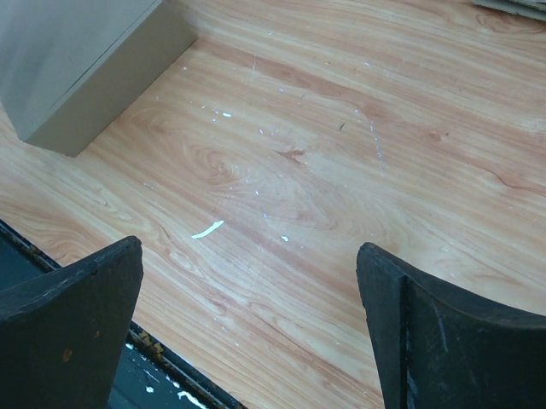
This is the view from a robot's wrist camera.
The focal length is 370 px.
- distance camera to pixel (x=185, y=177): 34.0 centimetres
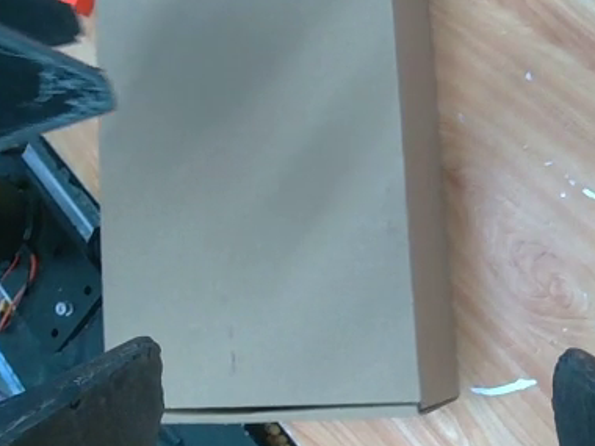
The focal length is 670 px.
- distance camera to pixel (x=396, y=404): 29.3 centimetres
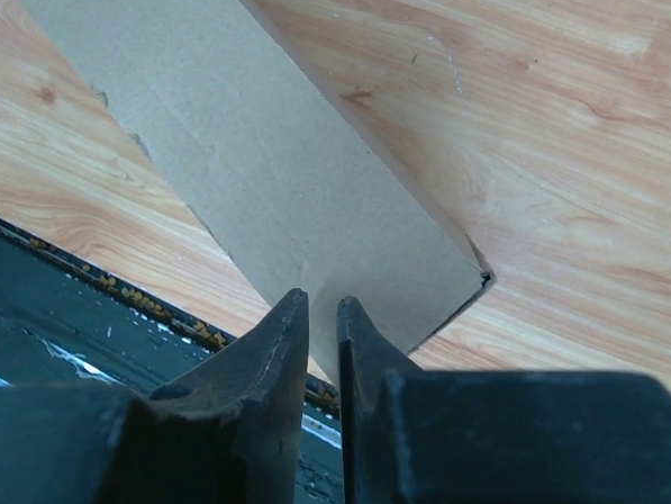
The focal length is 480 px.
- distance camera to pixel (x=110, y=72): 17.1 centimetres
